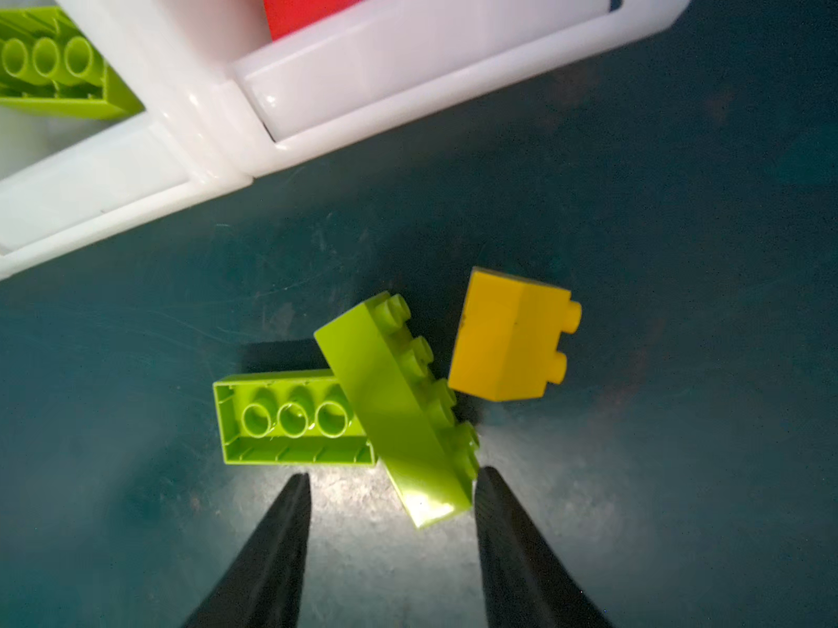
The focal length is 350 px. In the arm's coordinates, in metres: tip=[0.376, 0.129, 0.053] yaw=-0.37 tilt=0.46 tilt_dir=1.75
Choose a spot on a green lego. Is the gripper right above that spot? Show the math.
Green lego: at (425, 446)
Where the gripper would land: (401, 483)
Offset right in the picture: about 0.006 m
Offset up in the picture: about 0.011 m
Picture right, in the arm's axes = (cos(yaw), sin(yaw)) = (cos(-0.37), sin(-0.37)) = (0.932, -0.362)
Picture up, in the arm's axes = (-sin(yaw), cos(yaw)) = (0.362, 0.932)
Move = offset right * picture right + offset up * picture up = 0.006 * (0.932, -0.362) + 0.011 * (0.362, 0.932) = (0.010, 0.008) m
Goal = tip + move = (0.376, 0.129) + (0.010, 0.008) = (0.386, 0.137) m
Distance to move = sqrt(0.010^2 + 0.008^2) = 0.013 m
Lined up (within 0.02 m)? 0.013 < 0.02, so yes
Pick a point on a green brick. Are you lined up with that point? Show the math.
Green brick: at (285, 415)
Where the gripper would land: (401, 483)
Offset right in the picture: about -0.048 m
Offset up in the picture: about 0.007 m
Picture right, in the arm's axes = (cos(yaw), sin(yaw)) = (cos(-0.37), sin(-0.37)) = (0.932, -0.362)
Picture up, in the arm's axes = (-sin(yaw), cos(yaw)) = (0.362, 0.932)
Move = offset right * picture right + offset up * picture up = -0.048 * (0.932, -0.362) + 0.007 * (0.362, 0.932) = (-0.042, 0.024) m
Goal = tip + move = (0.376, 0.129) + (-0.042, 0.024) = (0.334, 0.153) m
Distance to move = sqrt((-0.042)^2 + 0.024^2) = 0.048 m
Lined up (within 0.02 m)? 0.048 >= 0.02, so no
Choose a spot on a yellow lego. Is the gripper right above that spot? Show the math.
Yellow lego: at (515, 312)
Where the gripper would land: (401, 483)
Offset right in the picture: about 0.030 m
Offset up in the picture: about 0.048 m
Picture right, in the arm's axes = (cos(yaw), sin(yaw)) = (cos(-0.37), sin(-0.37)) = (0.932, -0.362)
Picture up, in the arm's axes = (-sin(yaw), cos(yaw)) = (0.362, 0.932)
Move = offset right * picture right + offset up * picture up = 0.030 * (0.932, -0.362) + 0.048 * (0.362, 0.932) = (0.045, 0.034) m
Goal = tip + move = (0.376, 0.129) + (0.045, 0.034) = (0.421, 0.163) m
Distance to move = sqrt(0.045^2 + 0.034^2) = 0.056 m
Lined up (within 0.02 m)? 0.056 >= 0.02, so no
